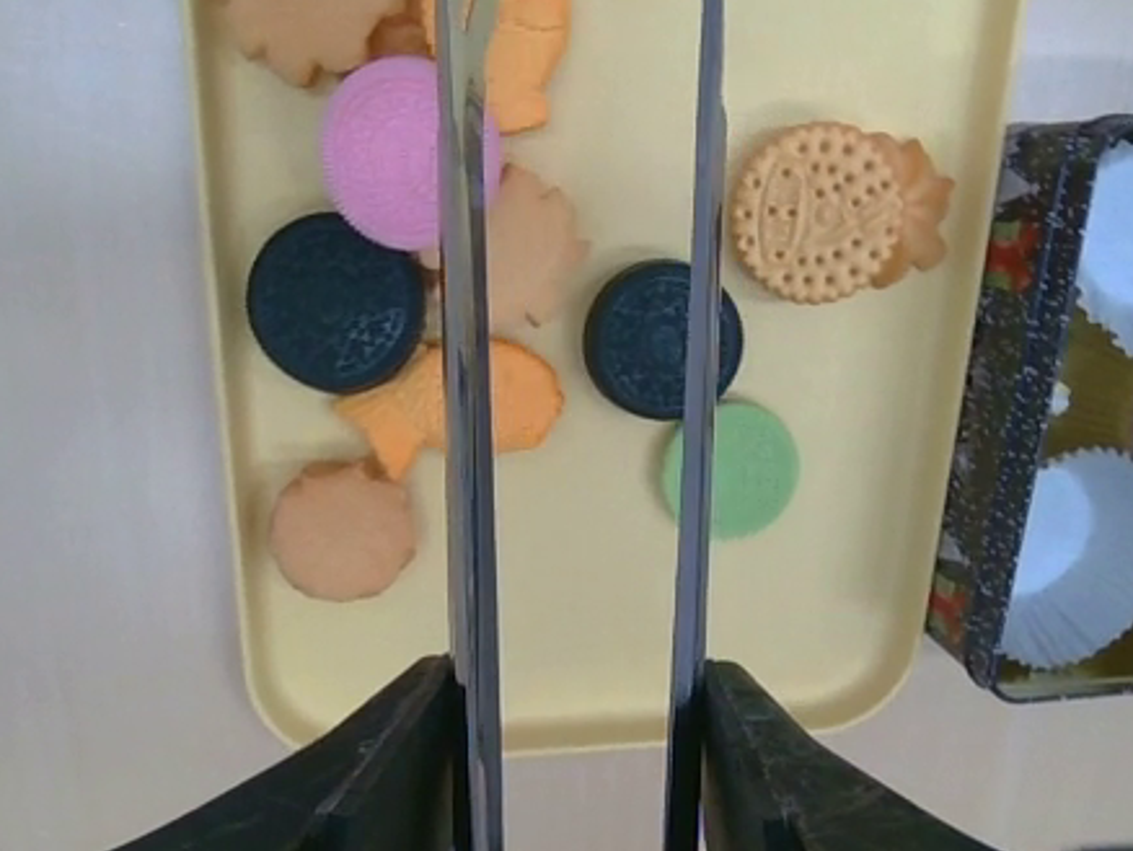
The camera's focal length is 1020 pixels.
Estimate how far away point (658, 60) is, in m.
0.273
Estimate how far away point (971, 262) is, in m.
0.304
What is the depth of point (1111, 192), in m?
0.296
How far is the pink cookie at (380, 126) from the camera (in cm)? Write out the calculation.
Actual size ≈ 4.4 cm
Endpoints: (380, 60), (380, 244)
Size in the image = 244 - 60 = 184 px
Depth = focal length × actual size / size in the image = 1020 × 4.4 / 184 = 24.4 cm
